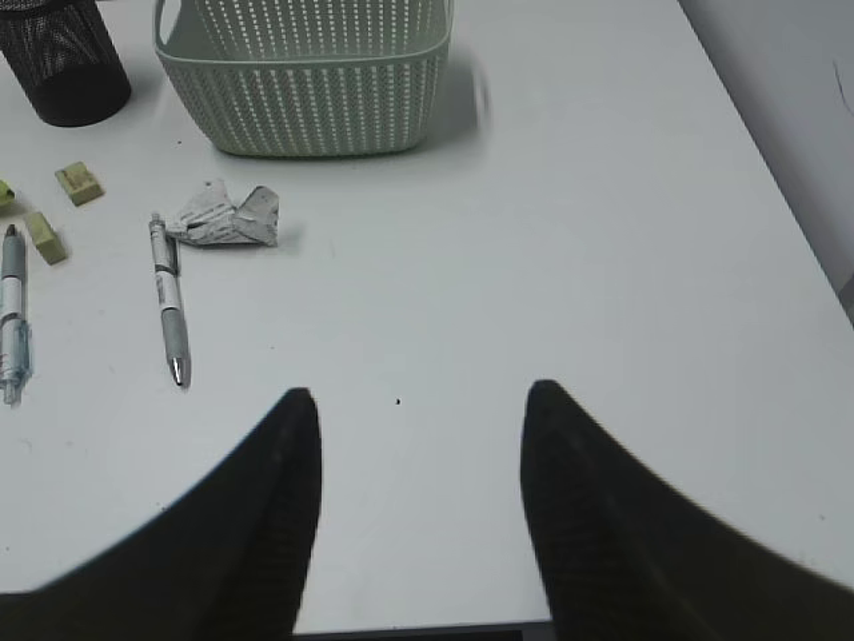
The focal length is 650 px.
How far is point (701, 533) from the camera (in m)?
0.074
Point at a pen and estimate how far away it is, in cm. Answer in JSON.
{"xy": [164, 254], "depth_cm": 44.2}
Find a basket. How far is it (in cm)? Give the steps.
Location: (274, 76)
Opposite edges: (170, 78), (441, 78)
Size in pixels = 441 − 170 = 271 px
Real size ≈ 18.5 cm
Distance from the camera = focal length × real size ÷ size in pixels = 650 × 18.5 ÷ 271 = 44.4 cm
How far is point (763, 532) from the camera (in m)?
0.324
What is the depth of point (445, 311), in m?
0.410
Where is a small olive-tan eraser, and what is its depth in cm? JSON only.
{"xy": [75, 179], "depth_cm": 47.9}
